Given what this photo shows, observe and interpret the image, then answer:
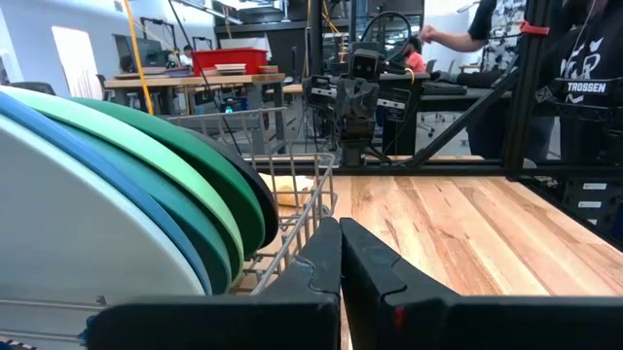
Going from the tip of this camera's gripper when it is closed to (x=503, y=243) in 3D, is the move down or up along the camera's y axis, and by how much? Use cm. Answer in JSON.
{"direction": "down", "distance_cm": 7.5}

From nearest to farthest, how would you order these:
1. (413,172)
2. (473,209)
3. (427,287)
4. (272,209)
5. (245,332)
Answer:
1. (245,332)
2. (427,287)
3. (272,209)
4. (473,209)
5. (413,172)

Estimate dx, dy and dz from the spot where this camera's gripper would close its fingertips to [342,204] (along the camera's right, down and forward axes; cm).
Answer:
(4.3, 3.1, 48.9)

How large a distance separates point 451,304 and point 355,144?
72.4cm

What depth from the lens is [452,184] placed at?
0.68 metres

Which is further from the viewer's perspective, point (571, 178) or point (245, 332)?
point (571, 178)

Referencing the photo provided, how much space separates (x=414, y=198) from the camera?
24.10 inches

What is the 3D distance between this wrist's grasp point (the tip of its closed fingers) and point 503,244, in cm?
43.5

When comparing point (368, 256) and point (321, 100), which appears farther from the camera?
point (321, 100)

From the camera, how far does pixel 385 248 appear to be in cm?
7.9

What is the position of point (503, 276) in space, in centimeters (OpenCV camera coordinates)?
(23.2, 12.0, 38.2)

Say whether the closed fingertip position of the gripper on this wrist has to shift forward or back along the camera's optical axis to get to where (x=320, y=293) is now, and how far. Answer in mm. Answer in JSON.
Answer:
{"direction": "back", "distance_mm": 51}

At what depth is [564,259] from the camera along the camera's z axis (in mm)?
411

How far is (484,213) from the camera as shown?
0.54m

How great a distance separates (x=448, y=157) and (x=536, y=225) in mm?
369

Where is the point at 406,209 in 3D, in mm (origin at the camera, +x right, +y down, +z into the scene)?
(167, 57, 571)

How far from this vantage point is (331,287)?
0.201 ft

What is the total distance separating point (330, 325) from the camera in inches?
1.44

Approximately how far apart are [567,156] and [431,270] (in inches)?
25.40

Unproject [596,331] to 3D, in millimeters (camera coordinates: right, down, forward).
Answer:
(33, 18, 36)

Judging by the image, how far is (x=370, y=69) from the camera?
22.95 inches

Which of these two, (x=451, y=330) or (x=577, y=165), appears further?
(x=577, y=165)

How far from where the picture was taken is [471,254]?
0.43 m

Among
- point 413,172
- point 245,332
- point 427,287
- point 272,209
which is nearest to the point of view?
point 245,332

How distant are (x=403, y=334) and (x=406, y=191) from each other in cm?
62.4

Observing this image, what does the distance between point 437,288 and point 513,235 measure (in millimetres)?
499

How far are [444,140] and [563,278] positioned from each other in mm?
449
